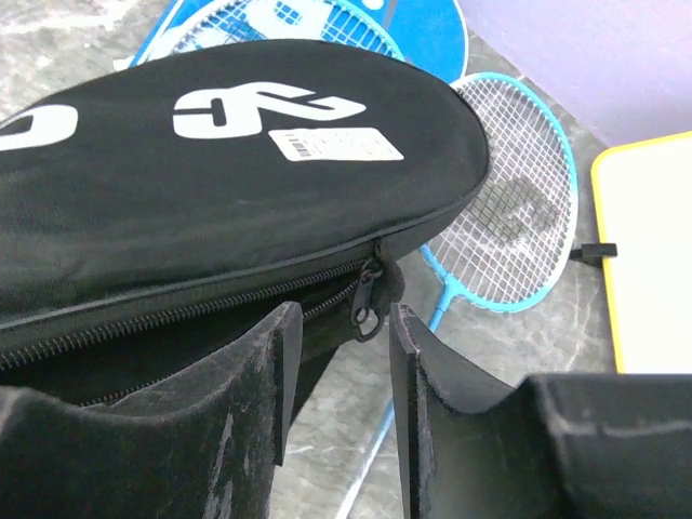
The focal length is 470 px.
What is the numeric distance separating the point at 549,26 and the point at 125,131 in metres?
0.430

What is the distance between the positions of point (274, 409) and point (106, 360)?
90 millimetres

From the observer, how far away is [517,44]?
0.487 metres

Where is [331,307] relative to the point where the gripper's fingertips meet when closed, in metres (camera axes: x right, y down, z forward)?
(-0.006, 0.002, 0.048)

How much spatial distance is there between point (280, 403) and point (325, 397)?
21.9cm

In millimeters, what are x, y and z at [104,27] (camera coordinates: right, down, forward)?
(-176, -169, 344)

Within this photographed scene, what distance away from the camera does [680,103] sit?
1.487ft

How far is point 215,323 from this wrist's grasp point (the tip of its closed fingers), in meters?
0.056

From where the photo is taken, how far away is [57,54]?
12.84 inches

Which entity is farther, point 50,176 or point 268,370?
point 50,176

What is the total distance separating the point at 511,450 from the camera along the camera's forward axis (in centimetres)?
3.8

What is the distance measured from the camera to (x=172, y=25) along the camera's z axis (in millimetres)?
348

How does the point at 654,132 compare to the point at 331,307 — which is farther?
the point at 654,132

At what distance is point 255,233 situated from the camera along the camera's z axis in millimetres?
178

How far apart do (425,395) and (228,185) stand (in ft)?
0.448

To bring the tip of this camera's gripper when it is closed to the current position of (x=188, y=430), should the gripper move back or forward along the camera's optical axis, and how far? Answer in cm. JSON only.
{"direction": "back", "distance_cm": 9.3}

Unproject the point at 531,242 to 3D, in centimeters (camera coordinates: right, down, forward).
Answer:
(17.3, -1.6, 43.0)

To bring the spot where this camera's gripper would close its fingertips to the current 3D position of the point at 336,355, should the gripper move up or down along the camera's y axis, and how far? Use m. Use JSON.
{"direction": "down", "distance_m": 0.050}

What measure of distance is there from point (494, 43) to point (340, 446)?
434 millimetres

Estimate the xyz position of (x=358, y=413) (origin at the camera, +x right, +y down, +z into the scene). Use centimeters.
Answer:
(0.9, 10.8, 32.9)

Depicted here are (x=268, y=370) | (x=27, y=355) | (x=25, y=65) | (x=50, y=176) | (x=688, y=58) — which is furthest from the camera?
(x=688, y=58)

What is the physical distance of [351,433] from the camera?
323 mm

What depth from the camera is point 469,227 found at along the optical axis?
0.401 metres

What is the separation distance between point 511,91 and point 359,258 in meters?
0.363

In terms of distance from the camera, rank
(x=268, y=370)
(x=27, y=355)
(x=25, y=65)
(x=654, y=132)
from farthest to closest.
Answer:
(x=654, y=132)
(x=25, y=65)
(x=27, y=355)
(x=268, y=370)

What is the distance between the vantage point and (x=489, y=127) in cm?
44.2

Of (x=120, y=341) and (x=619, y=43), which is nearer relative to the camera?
(x=120, y=341)
